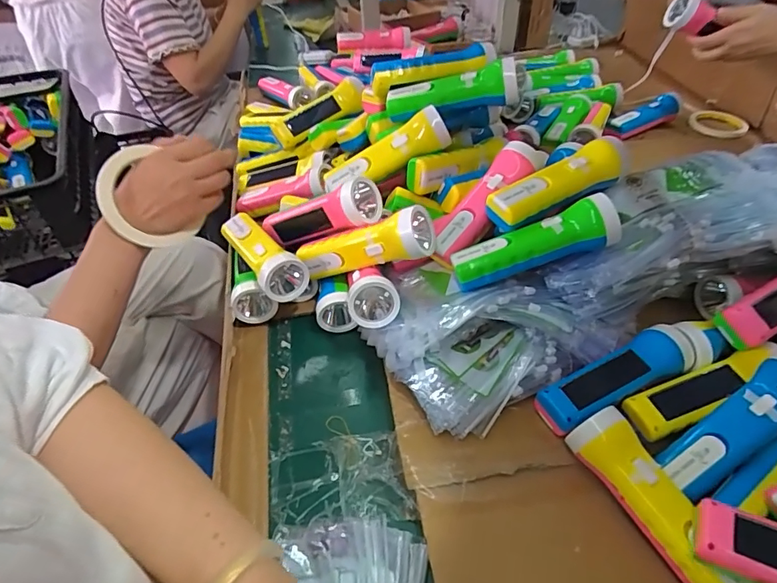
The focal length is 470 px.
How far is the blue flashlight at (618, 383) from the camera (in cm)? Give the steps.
Endpoints: (539, 414), (715, 327)
Physical size ≈ 19.5 cm
Size in the image = √((715 − 539)² + (414 − 327)²) = 196 px
Distance from the camera = focal length × physical size ÷ size in the image = 470 × 19.5 ÷ 196 = 46.8 cm
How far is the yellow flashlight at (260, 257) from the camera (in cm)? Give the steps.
Endpoints: (227, 221), (301, 295)
Physical size ≈ 12.9 cm
Size in the image = √((301 − 227)² + (295 − 221)²) = 105 px
Distance from the camera = focal length × physical size ÷ size in the image = 470 × 12.9 ÷ 105 = 57.7 cm
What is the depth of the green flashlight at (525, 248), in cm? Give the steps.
Endpoints: (453, 269), (618, 214)
Physical size ≈ 17.7 cm
Size in the image = √((618 − 453)² + (269 − 214)²) = 174 px
Distance from the camera = focal length × physical size ÷ size in the image = 470 × 17.7 ÷ 174 = 47.8 cm
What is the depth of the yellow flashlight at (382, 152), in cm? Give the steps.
Endpoints: (324, 186), (444, 123)
Physical size ≈ 17.4 cm
Size in the image = √((444 − 324)² + (186 − 123)²) = 136 px
Distance from the camera = focal length × physical size ÷ size in the image = 470 × 17.4 ÷ 136 = 60.1 cm
